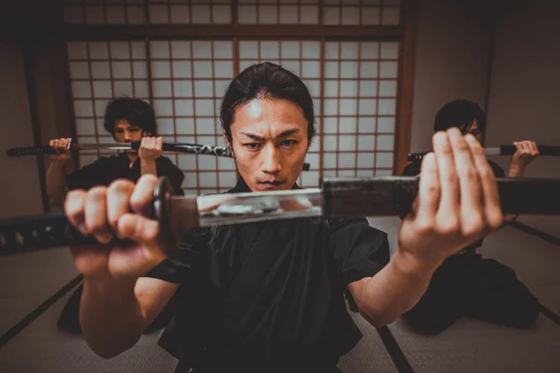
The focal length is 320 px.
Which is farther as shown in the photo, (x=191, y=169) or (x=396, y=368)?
(x=191, y=169)

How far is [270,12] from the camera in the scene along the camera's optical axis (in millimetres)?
5176

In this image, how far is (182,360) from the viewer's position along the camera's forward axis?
1255 mm

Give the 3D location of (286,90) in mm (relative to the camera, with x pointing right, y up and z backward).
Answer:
(24, 382, -1270)

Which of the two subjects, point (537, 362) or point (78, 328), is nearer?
point (537, 362)

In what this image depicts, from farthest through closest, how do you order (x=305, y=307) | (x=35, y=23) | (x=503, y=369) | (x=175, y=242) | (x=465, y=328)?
(x=35, y=23) > (x=465, y=328) > (x=503, y=369) > (x=305, y=307) > (x=175, y=242)

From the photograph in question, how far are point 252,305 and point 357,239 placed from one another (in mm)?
456

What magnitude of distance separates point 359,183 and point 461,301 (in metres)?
2.42

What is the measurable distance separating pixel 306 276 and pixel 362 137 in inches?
199

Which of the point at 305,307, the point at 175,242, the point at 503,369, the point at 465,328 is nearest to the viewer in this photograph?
the point at 175,242

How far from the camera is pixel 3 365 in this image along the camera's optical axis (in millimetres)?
2092

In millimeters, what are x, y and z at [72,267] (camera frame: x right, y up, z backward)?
(-2275, -884, -3484)

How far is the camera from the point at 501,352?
213cm

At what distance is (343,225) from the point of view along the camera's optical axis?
1.28 m

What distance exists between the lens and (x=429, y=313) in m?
2.38

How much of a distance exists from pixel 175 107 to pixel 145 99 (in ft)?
1.63

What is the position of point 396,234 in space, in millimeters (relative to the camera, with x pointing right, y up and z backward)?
(1518, -628, -4156)

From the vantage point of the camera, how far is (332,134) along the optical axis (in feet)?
19.1

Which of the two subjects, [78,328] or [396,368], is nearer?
[396,368]

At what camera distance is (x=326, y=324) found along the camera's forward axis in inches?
45.8

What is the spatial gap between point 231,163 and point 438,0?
14.5ft

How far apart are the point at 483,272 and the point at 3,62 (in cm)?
683

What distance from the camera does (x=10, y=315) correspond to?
2.62m
